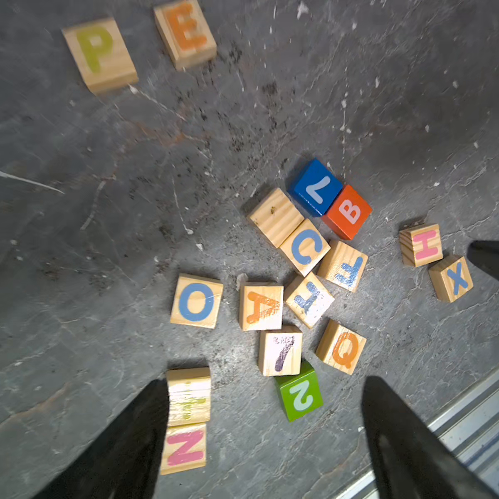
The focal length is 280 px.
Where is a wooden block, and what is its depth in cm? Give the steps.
Location: (95, 42)
Endpoints: (77, 65), (124, 45)
Apparent span = √((124 - 77)² + (65 - 45)²) = 51 px
True span ≈ 2.9 cm
Depth = focal length · true span / apparent span = 280 · 2.9 / 51 = 15.9 cm
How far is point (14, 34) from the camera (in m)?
0.165
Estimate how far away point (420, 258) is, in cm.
23.4
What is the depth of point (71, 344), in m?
0.179
